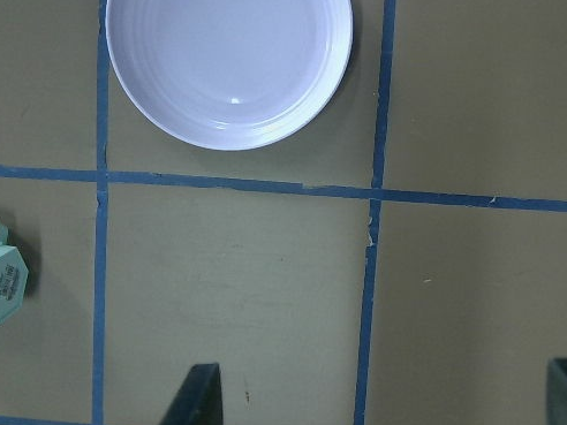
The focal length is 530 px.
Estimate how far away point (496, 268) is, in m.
0.471
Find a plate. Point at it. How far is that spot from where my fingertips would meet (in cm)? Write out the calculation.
Where the fingertips would meet: at (381, 373), depth ≈ 16.0 cm
Plate: at (229, 9), depth ≈ 45.1 cm
Ahead = object depth - fingertip depth = 45.1 - 16.0 = 29.1 cm
Right of the fingertips ≈ -10.5 cm
Down from the fingertips ≈ -20.3 cm
Distance = √(ahead² + right² + down²) = √(29.1² + (-10.5)² + (-20.3)²) = 37.0 cm
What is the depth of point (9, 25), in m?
0.461
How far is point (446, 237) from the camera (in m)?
0.469
